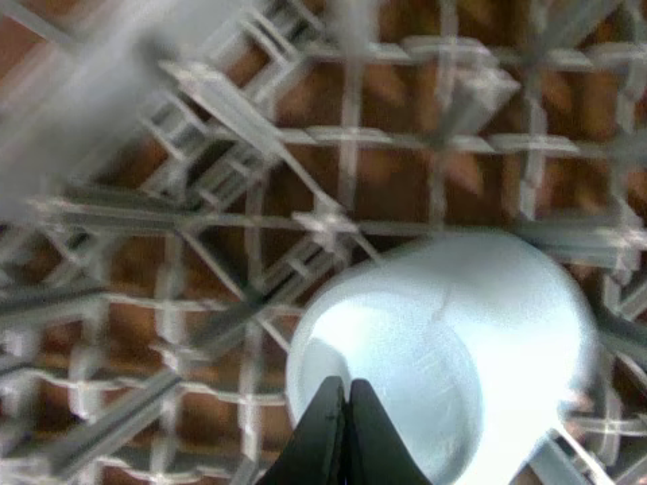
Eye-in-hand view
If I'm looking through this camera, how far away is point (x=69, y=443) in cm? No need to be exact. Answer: 13 cm
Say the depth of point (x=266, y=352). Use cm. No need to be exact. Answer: 19 cm
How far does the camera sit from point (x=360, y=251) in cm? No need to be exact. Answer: 19 cm
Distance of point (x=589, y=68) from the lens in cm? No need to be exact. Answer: 18 cm
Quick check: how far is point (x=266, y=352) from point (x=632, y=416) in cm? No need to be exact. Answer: 16 cm
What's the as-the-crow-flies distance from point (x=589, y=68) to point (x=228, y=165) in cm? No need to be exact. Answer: 16 cm
